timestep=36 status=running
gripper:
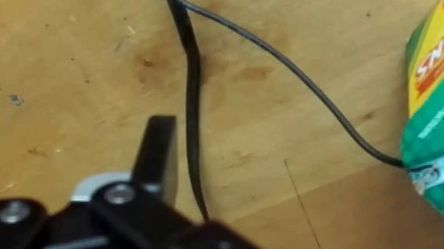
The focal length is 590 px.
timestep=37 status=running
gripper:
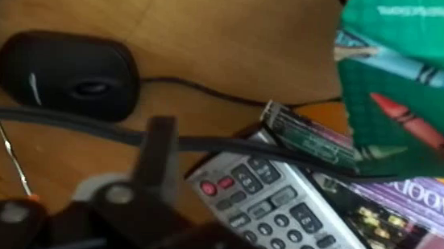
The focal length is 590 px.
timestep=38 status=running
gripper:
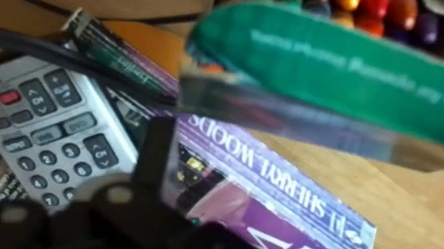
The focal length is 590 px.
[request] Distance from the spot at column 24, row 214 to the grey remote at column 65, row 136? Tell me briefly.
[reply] Approximately 116 mm.
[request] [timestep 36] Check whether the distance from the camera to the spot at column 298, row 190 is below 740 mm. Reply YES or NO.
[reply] YES
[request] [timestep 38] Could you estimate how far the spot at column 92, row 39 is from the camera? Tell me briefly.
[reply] Maybe 225 mm.
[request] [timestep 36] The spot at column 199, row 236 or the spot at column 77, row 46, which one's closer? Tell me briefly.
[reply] The closer one is the spot at column 199, row 236.
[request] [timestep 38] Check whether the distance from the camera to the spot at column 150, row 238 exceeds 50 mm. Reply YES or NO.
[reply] YES
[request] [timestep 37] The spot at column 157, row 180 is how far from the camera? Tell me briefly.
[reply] Estimated at 127 mm.
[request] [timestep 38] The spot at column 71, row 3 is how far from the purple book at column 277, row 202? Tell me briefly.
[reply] Close to 141 mm.
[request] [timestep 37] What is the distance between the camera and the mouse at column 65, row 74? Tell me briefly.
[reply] It's 358 mm away.
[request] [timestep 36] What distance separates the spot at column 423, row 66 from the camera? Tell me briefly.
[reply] Estimated at 218 mm.
